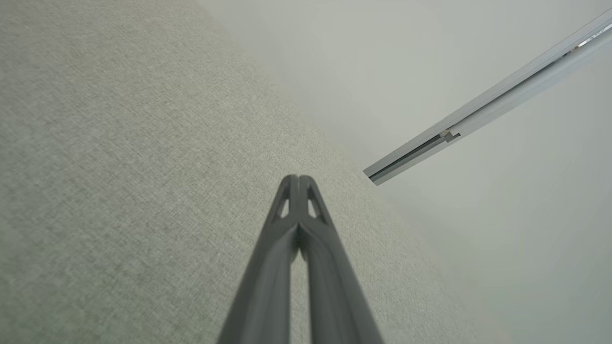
Give me the depth of the point at (531, 138). (Unit: centimeters) Tell me briefly.
Answer:
Close to 63.0 cm.
Length of the straight line joining the point at (72, 270) and the point at (401, 181)? (Unit: centimeters) Tell me briefly.
Answer:
Roughly 76.8 cm in a straight line.
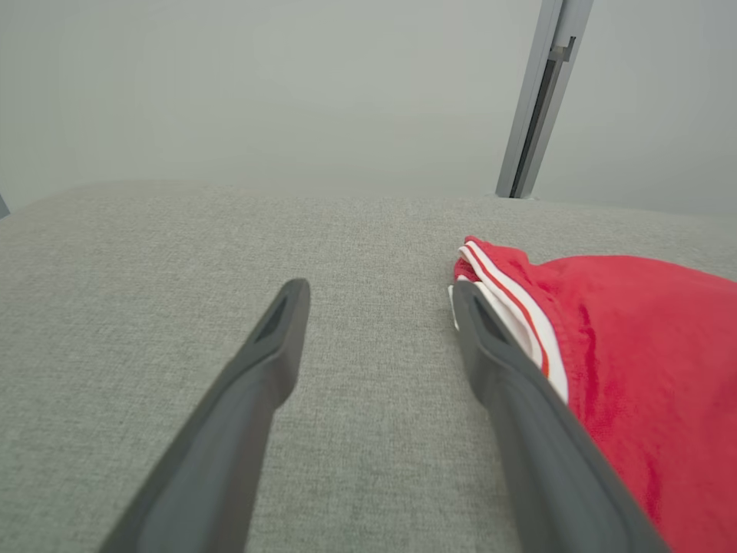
Give me the depth of the point at (123, 216). (Unit: centimeters) Tell me briefly.
Answer:
Close to 33.6 cm.
Length of the straight line joining the point at (379, 28) and the point at (516, 75)? (Unit: centimeters) Tell me briefly.
Answer:
Roughly 22.6 cm in a straight line.
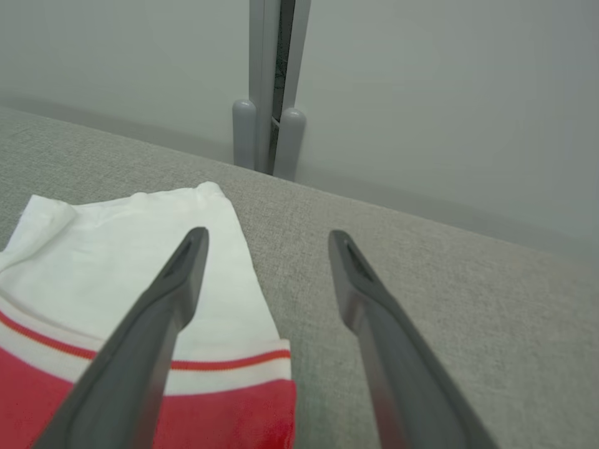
Give me the depth of the point at (488, 25). (Unit: centimeters) Tell me briefly.
Answer:
Close to 32.3 cm.
Length of the straight line joining the point at (133, 184) and the point at (121, 178)? (Unit: centimeters) Tell me briefly.
Answer:
Roughly 1.2 cm in a straight line.
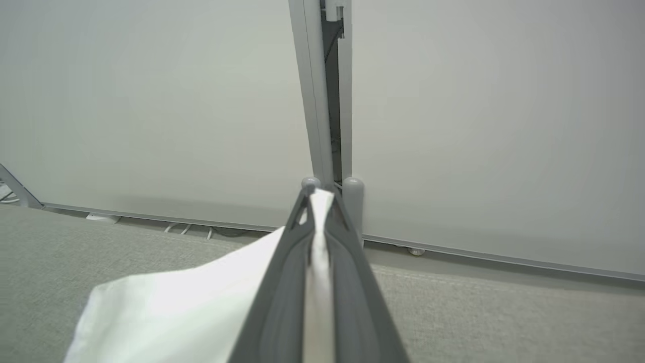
Give me the depth of the point at (576, 138). (Unit: centimeters) Tell me briefly.
Answer:
Close to 32.9 cm.
Length of the straight line joining the point at (450, 125) and the point at (177, 131)? (Unit: centimeters) Tell me briefly.
Answer:
Roughly 46.5 cm in a straight line.
